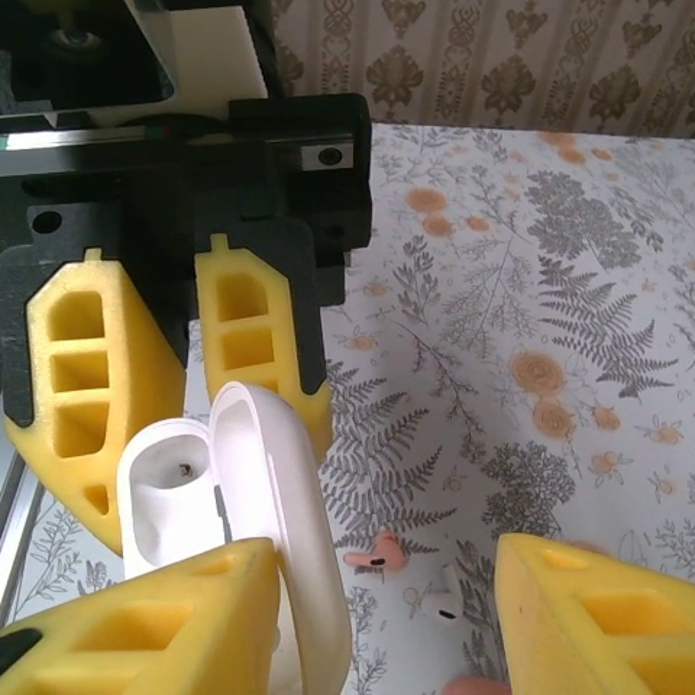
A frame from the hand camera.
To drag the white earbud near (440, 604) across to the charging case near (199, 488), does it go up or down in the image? Up
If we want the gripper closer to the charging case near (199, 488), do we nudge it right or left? Left
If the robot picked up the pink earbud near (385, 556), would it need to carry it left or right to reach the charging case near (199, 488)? Left
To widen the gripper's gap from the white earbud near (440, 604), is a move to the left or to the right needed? Left
